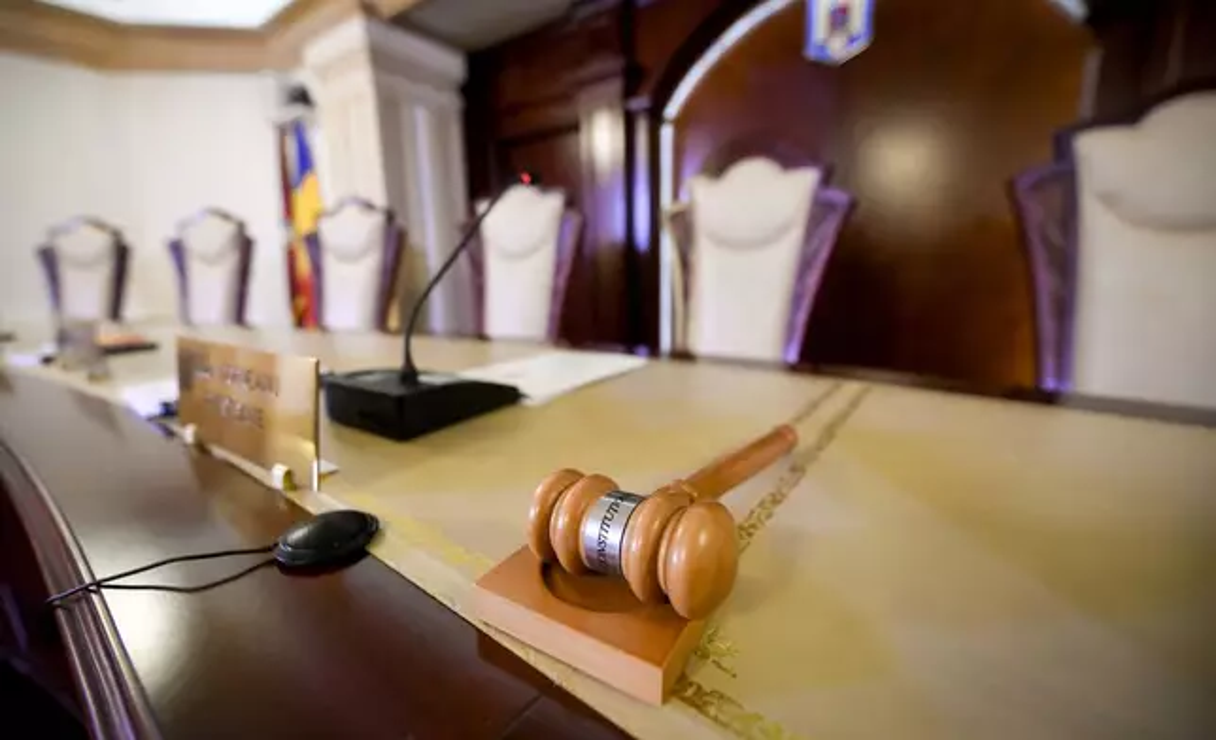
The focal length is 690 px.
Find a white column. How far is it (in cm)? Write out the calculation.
Position in the image: (399, 146)
Opposite edges: (357, 17), (459, 327)
Span in the image = sqrt((459 - 357)^2 + (327 - 17)^2) = 326 px
Physical span ≈ 179.8 cm
Distance = focal length * physical span / span in the image = 690 * 179.8 / 326 = 380.6 cm
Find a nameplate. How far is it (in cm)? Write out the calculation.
Position in the image: (252, 404)
Opposite edges: (178, 357), (318, 450)
Span in the image = sqrt((318 - 178)^2 + (450 - 357)^2) = 168 px
Physical span ≈ 17.8 cm
Distance = focal length * physical span / span in the image = 690 * 17.8 / 168 = 73.1 cm
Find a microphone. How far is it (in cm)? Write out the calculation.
Position in the image: (410, 386)
Opposite edges: (378, 435), (537, 180)
Span in the image = sqrt((537 - 378)^2 + (435 - 180)^2) = 301 px
Physical span ≈ 38.7 cm
Distance = focal length * physical span / span in the image = 690 * 38.7 / 301 = 88.7 cm
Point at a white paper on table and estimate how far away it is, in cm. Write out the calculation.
Position in the image: (556, 372)
Opposite edges: (457, 374), (646, 361)
Span in the image = sqrt((646 - 457)^2 + (374 - 361)^2) = 189 px
Physical span ≈ 33.5 cm
Distance = focal length * physical span / span in the image = 690 * 33.5 / 189 = 122.3 cm
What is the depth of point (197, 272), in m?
2.969
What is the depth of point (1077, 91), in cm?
221.7
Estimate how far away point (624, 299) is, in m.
3.456
